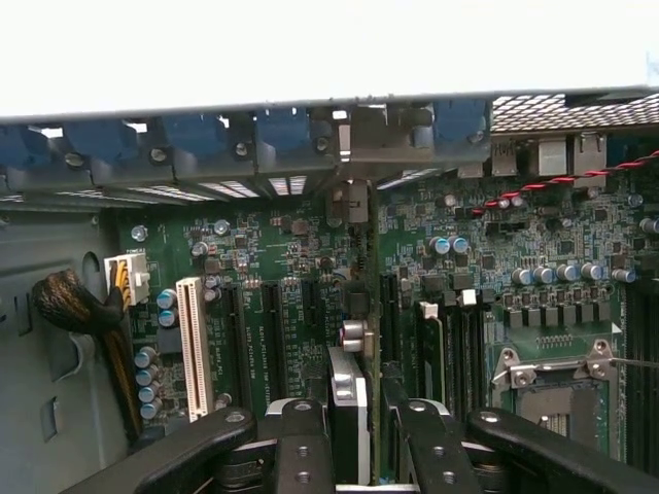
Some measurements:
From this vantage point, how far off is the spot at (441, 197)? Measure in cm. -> Looks like 21.6 cm.
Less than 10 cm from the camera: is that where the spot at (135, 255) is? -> No
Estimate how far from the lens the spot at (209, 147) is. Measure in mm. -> Looks like 94 mm.
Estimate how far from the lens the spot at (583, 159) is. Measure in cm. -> About 19.3 cm.
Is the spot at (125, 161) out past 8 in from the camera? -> No
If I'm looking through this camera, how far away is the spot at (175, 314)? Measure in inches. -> I'd say 8.1 in.
